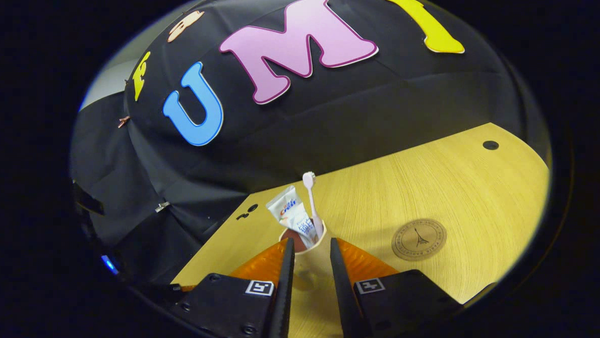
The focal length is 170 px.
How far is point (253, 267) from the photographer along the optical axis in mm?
89

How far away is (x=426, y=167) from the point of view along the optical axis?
11.96 inches

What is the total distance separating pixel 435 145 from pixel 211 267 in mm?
779

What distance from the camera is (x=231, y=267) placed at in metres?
0.309

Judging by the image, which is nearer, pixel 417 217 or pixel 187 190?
pixel 417 217

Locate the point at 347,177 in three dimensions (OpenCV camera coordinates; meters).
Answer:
(0.140, 0.030, 0.461)

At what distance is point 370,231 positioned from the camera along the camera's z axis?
25.1cm

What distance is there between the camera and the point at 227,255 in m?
0.364

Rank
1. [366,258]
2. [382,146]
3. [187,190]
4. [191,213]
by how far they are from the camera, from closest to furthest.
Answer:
[366,258] < [382,146] < [187,190] < [191,213]

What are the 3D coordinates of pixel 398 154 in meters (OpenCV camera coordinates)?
(0.293, -0.049, 0.419)

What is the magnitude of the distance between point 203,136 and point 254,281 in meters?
0.578

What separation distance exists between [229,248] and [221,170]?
1.178 feet

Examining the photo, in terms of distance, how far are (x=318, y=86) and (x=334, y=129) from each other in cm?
13.8

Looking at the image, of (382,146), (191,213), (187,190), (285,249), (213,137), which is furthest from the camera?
(191,213)

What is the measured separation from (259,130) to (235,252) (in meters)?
0.409

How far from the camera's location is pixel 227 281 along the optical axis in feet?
0.205

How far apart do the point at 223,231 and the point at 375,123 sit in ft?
2.132

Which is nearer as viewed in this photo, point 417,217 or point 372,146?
point 417,217

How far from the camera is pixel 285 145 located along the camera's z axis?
48.8 cm

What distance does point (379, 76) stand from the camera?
294 millimetres

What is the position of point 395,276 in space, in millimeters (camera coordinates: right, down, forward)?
(53, 69, 60)

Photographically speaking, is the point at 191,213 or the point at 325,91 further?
the point at 191,213

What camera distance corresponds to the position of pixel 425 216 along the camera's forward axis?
0.205 metres
